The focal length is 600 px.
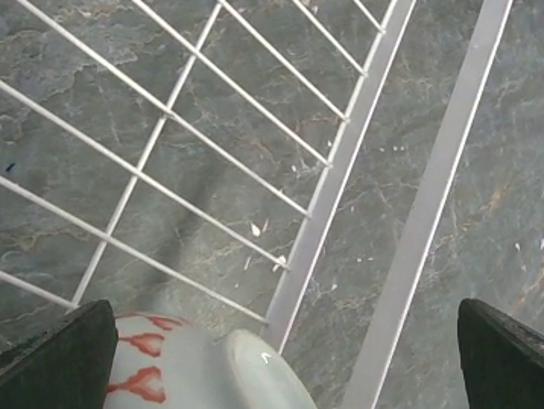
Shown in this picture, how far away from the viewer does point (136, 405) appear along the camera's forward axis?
0.466 ft

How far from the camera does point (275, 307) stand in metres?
0.296

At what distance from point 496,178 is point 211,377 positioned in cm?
37.5

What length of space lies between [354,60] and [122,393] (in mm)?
265

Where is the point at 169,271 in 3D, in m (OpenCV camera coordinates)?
(-0.048, 0.031, 0.278)

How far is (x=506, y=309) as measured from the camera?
0.490 metres

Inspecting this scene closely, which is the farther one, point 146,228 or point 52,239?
point 146,228

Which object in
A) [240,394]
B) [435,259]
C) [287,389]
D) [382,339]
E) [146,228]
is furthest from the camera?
[435,259]

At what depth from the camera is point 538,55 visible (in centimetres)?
50.7

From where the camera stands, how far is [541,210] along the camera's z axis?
0.522m

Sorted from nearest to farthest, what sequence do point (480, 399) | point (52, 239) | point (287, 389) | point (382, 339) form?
point (480, 399)
point (287, 389)
point (382, 339)
point (52, 239)

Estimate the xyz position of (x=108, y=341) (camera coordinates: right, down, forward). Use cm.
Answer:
(-4.0, 3.3, 14.4)

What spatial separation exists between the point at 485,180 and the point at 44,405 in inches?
16.26

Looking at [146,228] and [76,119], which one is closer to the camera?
[76,119]

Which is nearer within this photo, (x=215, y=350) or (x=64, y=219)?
(x=215, y=350)

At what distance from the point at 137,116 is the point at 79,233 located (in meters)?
0.057

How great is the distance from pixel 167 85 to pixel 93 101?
0.122 feet

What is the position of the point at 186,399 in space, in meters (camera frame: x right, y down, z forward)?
(-0.022, 0.049, 0.148)

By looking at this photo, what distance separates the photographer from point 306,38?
330mm

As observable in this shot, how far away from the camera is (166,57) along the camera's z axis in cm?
27.5

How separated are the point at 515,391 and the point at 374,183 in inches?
10.70

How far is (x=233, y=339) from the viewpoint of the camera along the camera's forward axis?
16.9cm

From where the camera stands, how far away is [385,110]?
37.6cm
